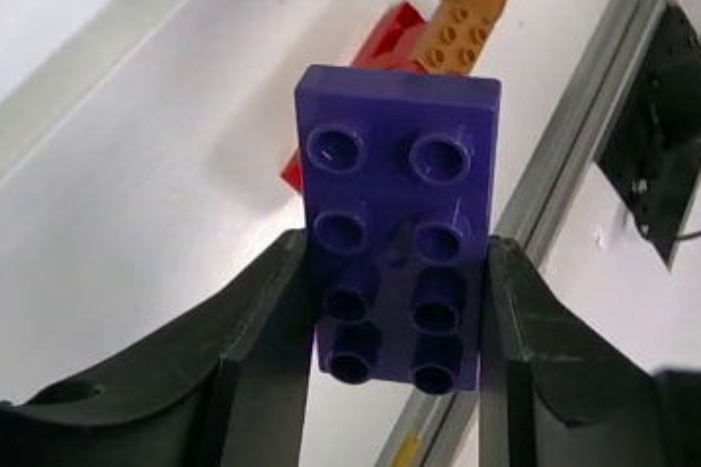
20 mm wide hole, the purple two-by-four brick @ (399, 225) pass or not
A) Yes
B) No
B) No
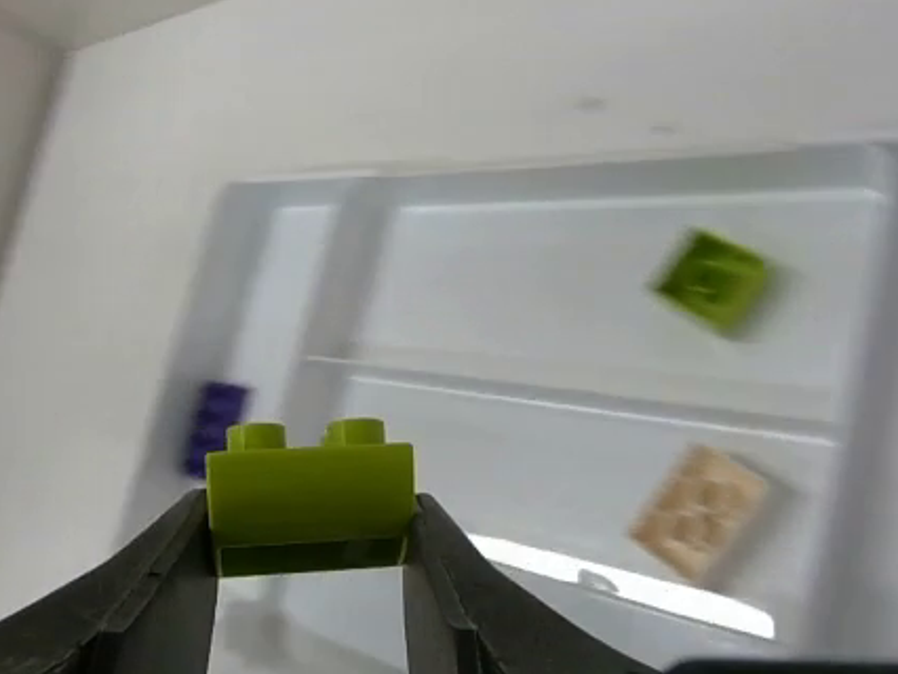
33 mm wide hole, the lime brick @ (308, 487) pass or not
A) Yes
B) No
A) Yes
